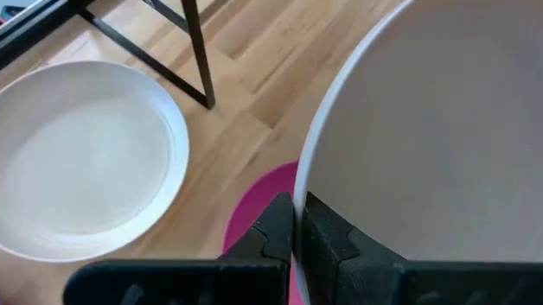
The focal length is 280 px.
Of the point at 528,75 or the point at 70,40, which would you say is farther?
the point at 70,40

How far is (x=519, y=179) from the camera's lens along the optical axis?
5.69 inches

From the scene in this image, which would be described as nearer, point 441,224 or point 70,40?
point 441,224

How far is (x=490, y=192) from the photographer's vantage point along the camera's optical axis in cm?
14.3

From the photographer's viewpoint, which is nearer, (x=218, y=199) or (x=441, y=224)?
(x=441, y=224)

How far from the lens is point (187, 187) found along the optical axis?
298 millimetres

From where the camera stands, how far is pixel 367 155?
0.389ft

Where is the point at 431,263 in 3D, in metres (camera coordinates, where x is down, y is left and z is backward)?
(0.015, -0.021, -0.036)

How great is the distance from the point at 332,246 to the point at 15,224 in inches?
12.29

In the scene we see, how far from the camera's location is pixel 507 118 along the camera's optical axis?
13.7 cm

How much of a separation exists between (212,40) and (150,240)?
0.248 metres

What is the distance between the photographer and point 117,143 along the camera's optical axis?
11.72 inches

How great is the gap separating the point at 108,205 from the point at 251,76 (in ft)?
0.702

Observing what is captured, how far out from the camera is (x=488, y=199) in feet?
0.471

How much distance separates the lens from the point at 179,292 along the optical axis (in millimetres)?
35

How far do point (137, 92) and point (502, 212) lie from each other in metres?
0.324

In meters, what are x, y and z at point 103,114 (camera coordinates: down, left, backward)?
(-0.042, 0.184, -0.305)

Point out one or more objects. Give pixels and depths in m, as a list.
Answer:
- cream-white plate [79,159]: 0.287 m
